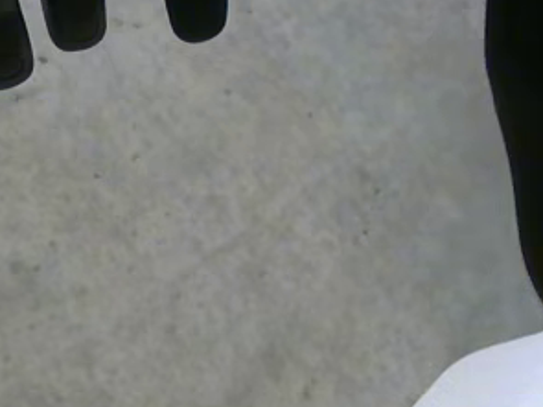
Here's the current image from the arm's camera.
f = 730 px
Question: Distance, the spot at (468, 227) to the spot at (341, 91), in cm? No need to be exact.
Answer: 28 centimeters

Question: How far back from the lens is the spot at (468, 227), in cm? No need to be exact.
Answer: 112 centimeters

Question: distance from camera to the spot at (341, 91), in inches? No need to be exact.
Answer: 42 inches

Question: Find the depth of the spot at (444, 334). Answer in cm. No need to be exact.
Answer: 100 centimeters

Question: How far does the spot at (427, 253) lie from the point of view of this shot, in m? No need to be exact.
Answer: 1.04 meters

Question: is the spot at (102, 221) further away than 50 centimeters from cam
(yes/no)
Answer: yes

